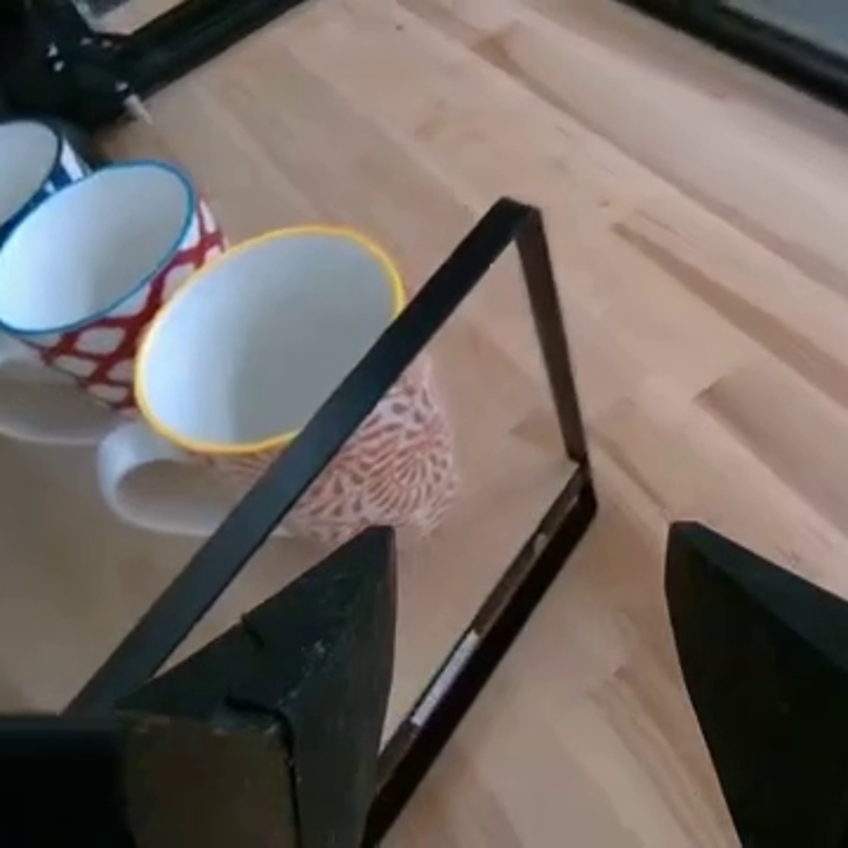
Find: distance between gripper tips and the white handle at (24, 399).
9.7 inches.
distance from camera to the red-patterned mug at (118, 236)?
11.2 inches.
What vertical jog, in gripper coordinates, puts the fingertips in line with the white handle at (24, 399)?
Down 1.3 inches.
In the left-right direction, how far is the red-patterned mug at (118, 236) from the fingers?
Left 5.5 inches.
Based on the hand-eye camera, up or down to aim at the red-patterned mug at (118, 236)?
Up.
